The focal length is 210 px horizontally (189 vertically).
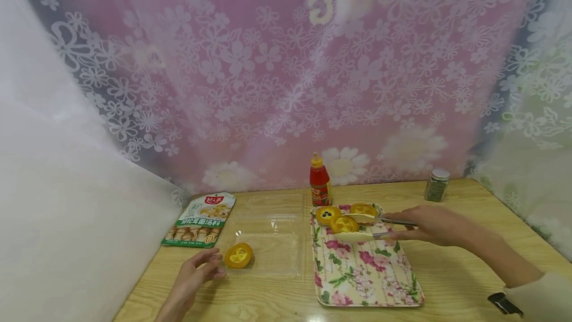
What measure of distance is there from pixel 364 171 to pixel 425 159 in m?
0.183

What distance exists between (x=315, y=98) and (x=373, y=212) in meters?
0.383

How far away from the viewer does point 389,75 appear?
0.516 meters

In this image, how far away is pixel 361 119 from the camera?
1.960 ft

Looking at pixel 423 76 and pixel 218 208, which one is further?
pixel 218 208

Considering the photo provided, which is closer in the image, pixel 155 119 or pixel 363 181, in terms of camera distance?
pixel 155 119

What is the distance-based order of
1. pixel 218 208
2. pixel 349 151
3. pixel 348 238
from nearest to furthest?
pixel 348 238 < pixel 349 151 < pixel 218 208

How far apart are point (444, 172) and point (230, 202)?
67.3 cm

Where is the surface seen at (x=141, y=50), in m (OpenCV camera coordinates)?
(-0.324, -0.287, 0.501)

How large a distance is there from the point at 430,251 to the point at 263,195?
517mm

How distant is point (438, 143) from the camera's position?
631 millimetres

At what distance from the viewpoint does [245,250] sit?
0.564 metres

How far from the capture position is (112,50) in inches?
18.99

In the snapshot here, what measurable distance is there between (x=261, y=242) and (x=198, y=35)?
587mm

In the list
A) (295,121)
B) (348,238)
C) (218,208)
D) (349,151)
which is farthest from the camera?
(218,208)

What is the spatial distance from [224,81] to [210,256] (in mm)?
480

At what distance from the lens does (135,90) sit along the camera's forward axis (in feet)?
1.789

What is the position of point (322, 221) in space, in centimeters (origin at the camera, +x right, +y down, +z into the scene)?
(12.1, 19.3, 61.3)

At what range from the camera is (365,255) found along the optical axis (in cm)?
52.7

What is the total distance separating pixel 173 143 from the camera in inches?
25.56

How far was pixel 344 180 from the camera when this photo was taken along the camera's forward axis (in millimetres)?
749

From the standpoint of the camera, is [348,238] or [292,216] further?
[292,216]

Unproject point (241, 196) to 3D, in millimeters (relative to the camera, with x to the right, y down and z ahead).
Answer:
(-143, 146, 799)
